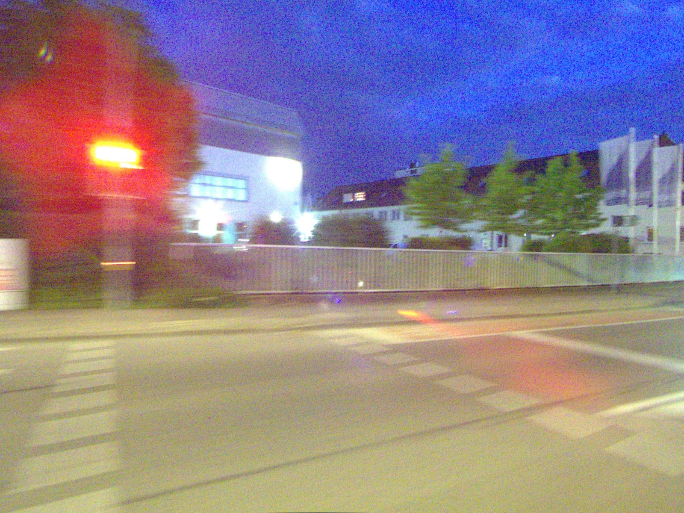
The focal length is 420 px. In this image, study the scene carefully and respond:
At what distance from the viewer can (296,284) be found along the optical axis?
37.0 feet

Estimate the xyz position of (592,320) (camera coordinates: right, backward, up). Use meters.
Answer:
(6.20, -10.77, -1.52)

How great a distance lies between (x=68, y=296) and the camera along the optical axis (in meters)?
9.14

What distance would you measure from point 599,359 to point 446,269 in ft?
24.0

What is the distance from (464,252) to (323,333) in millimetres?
7438

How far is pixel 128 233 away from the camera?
969cm

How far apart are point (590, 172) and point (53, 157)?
152 ft

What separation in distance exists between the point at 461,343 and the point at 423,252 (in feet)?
20.9

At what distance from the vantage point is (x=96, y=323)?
768 cm

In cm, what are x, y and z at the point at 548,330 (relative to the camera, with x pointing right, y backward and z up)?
(428, -899, -148)

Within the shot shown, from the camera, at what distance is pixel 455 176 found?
1487 centimetres

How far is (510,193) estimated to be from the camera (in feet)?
53.7

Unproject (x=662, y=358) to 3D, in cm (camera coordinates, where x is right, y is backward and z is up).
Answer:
(488, -667, -150)

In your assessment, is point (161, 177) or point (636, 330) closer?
point (636, 330)

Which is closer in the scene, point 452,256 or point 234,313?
point 234,313

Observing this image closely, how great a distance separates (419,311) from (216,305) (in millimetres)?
4946

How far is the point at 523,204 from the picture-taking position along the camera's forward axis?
16.6 m

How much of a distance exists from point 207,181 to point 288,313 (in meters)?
31.8

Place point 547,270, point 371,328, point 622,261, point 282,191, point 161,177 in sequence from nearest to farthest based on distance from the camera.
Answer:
point 371,328
point 161,177
point 547,270
point 622,261
point 282,191

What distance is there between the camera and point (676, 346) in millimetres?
7675

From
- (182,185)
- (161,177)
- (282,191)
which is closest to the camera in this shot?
(161,177)

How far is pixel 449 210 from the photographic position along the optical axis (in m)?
15.5

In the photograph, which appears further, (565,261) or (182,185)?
(182,185)
